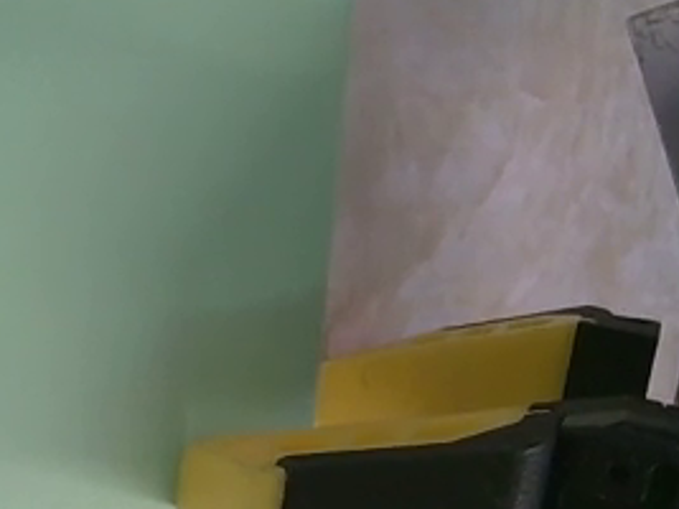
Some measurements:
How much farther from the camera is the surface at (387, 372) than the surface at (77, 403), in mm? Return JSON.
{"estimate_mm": 51}
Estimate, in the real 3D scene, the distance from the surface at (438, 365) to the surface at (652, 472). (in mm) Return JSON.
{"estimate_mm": 93}
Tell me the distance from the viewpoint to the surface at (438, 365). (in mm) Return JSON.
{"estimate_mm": 222}
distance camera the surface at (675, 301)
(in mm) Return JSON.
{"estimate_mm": 471}
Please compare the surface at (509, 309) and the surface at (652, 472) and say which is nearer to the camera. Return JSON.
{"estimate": "surface at (652, 472)"}
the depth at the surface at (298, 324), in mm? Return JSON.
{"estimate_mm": 195}
